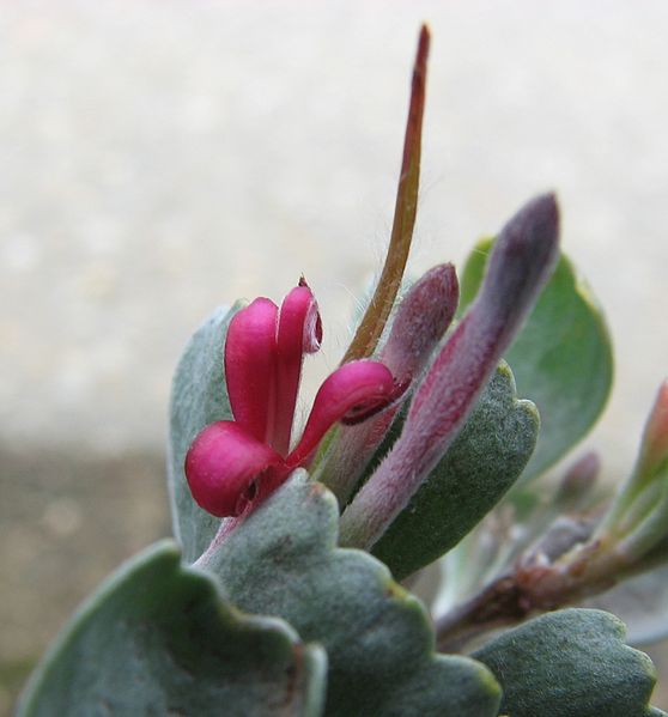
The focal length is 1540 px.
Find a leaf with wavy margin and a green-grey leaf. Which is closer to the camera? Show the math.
Leaf with wavy margin: pixel (556, 357), depth ≈ 12.8 cm
Green-grey leaf: pixel (192, 419), depth ≈ 10.3 cm
Compare the depths: 10.3 < 12.8
Closer: green-grey leaf
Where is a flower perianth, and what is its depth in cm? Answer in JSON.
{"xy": [459, 369], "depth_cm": 8.2}
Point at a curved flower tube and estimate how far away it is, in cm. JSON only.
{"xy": [273, 403], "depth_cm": 9.0}
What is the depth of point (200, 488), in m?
0.09
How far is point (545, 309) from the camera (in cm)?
12.8
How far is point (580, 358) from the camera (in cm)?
12.9
